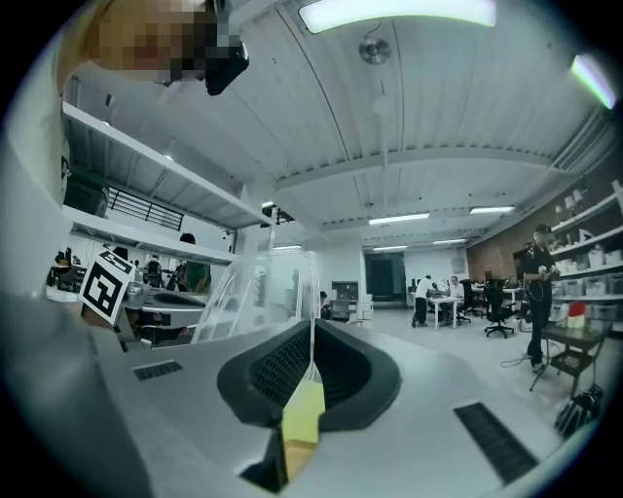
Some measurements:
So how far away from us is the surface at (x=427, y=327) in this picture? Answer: 292.2 cm
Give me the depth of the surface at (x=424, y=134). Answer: 123.8 cm
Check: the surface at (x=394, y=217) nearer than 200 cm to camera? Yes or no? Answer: No
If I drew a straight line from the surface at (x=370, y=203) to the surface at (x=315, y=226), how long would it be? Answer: 151.2 cm
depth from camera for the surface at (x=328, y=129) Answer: 140.9 cm
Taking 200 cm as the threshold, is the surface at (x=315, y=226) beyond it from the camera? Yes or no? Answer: Yes
